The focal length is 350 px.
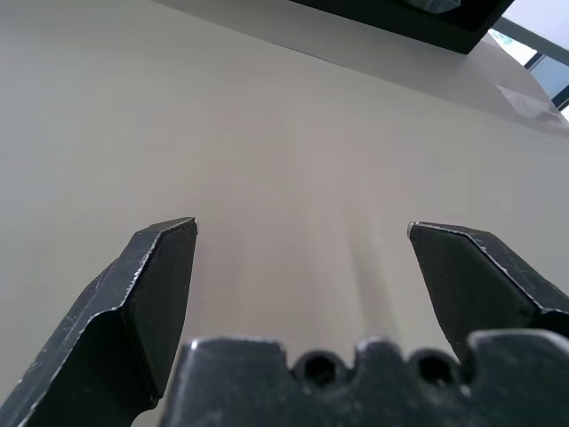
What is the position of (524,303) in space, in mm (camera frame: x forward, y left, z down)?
(60, -43, 16)

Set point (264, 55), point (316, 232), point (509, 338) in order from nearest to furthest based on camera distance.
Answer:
1. point (509, 338)
2. point (316, 232)
3. point (264, 55)

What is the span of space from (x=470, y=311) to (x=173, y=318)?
65mm

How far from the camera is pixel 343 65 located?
0.834ft

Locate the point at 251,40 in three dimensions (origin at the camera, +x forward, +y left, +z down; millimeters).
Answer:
(226, 19, -112)

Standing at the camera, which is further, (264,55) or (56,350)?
(264,55)

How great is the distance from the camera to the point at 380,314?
13.2 centimetres

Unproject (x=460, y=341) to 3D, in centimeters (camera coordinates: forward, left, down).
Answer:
(7.7, -4.0, 2.8)

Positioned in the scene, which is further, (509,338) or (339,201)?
(339,201)

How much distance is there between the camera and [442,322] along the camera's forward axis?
8.6 centimetres

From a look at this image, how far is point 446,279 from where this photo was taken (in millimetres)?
84

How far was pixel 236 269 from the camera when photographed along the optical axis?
112mm

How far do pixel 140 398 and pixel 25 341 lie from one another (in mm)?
42

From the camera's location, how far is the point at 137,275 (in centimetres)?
6.3

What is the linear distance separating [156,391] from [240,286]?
4.3 centimetres

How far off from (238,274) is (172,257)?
3.6 cm

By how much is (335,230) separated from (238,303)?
0.067 m

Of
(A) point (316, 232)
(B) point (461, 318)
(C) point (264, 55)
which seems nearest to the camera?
(B) point (461, 318)

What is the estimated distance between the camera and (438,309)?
0.287 ft

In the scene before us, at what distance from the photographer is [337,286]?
5.28 inches

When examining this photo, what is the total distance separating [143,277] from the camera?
6.4 centimetres
